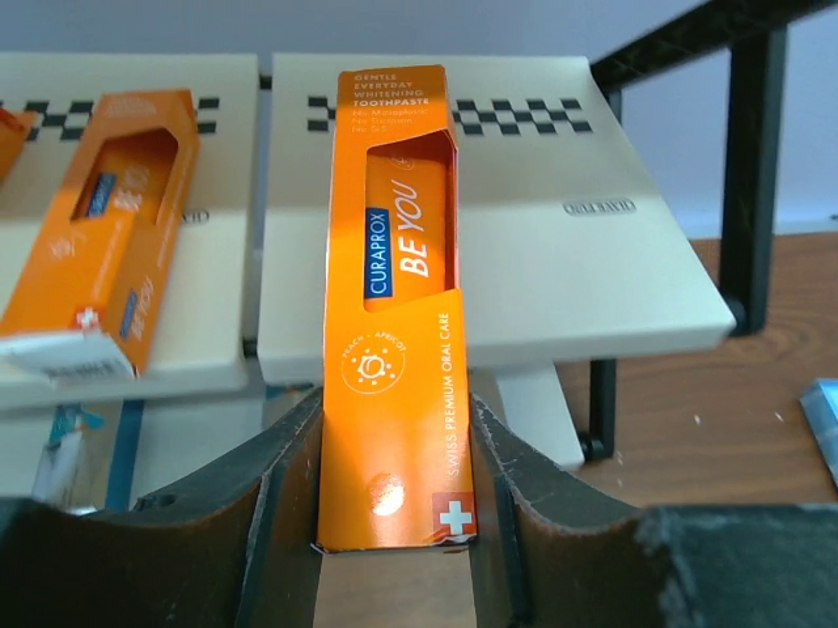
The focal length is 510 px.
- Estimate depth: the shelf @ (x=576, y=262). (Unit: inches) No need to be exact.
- Close to 10 inches.
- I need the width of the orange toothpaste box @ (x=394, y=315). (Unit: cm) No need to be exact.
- Around 4 centimeters, I'd say.
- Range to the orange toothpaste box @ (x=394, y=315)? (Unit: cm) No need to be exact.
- 14 centimeters.
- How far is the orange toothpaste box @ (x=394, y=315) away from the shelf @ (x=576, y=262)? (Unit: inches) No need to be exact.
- My estimate is 6 inches.
